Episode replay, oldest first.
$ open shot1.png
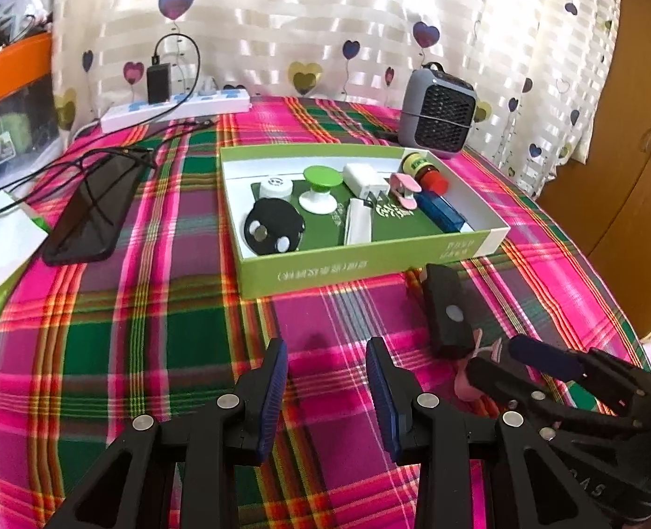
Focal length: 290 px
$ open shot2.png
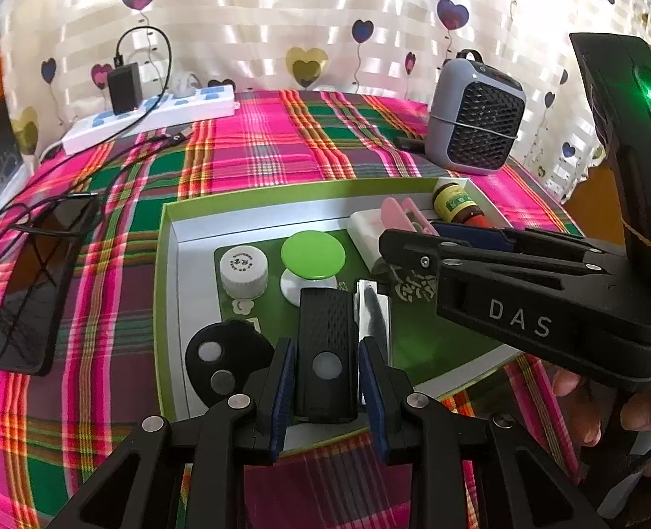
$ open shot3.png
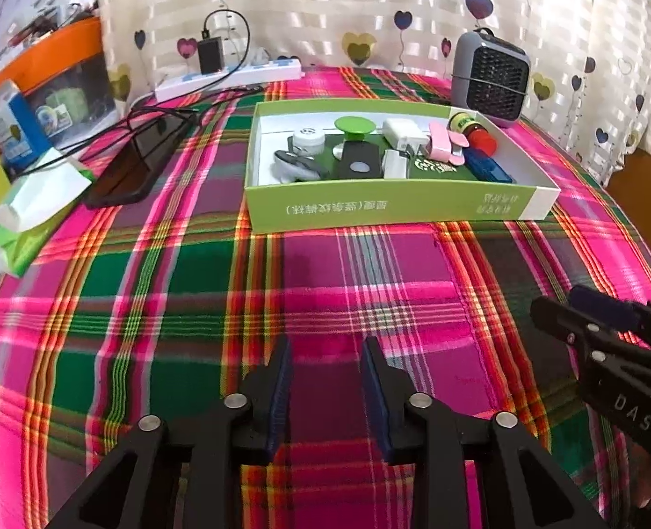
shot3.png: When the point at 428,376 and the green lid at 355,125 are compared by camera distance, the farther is the green lid at 355,125.
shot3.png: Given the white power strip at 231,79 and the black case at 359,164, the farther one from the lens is the white power strip.
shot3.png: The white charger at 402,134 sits 22.4 cm from the camera.
